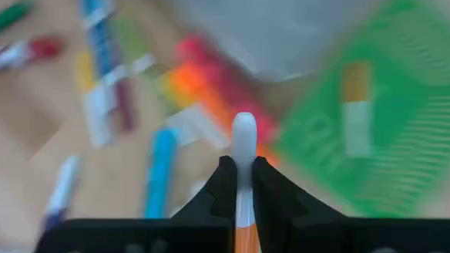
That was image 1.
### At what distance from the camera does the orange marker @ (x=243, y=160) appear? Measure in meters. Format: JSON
{"answer_m": 0.10}

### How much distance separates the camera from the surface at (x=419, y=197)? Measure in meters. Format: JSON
{"answer_m": 0.23}

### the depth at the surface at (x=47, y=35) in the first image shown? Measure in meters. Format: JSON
{"answer_m": 0.23}

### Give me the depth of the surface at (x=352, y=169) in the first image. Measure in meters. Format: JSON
{"answer_m": 0.23}

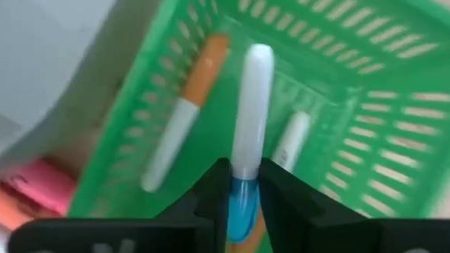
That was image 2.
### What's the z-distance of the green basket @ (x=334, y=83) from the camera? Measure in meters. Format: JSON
{"answer_m": 0.13}

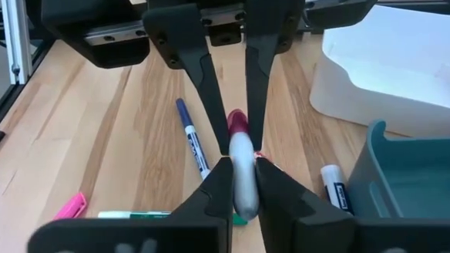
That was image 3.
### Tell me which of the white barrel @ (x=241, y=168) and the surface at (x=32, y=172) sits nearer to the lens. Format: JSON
{"answer": "white barrel @ (x=241, y=168)"}

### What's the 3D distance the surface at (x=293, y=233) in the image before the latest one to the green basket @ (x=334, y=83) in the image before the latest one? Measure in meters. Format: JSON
{"answer_m": 0.09}

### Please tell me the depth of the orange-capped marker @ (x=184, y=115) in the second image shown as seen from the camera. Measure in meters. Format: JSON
{"answer_m": 0.12}

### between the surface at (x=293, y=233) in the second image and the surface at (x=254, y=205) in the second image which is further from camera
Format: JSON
{"answer": "surface at (x=254, y=205) in the second image"}

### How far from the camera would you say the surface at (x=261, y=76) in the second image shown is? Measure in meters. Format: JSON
{"answer_m": 0.09}

